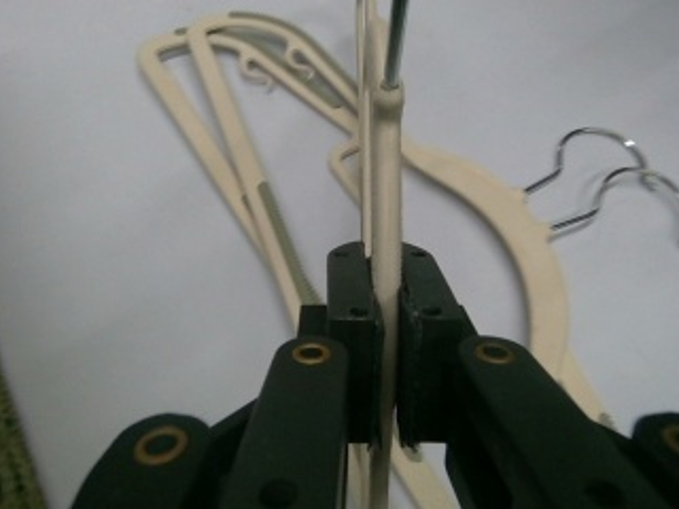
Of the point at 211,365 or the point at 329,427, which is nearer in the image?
the point at 329,427

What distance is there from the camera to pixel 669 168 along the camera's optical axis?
0.255m

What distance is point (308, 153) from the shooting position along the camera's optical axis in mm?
256

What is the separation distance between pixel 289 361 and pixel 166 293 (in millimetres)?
163

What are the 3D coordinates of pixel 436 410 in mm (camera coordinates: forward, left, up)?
(79, -16, -27)

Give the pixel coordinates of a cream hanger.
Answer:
(385, 160)

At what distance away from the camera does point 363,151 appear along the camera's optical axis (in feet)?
0.810

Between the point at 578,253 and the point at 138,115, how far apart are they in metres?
0.252

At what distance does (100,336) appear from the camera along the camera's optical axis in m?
0.205

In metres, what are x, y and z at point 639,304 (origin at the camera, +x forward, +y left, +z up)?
(0.217, -0.141, -0.023)

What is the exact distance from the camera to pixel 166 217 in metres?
0.235

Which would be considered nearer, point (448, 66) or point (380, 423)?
point (380, 423)

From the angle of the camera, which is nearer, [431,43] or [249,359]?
[249,359]

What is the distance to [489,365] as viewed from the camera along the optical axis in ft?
0.225

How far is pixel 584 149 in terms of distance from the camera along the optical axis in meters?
0.261

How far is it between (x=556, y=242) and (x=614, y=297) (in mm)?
36

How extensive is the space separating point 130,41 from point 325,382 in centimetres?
31.1

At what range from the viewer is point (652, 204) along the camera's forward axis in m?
0.244
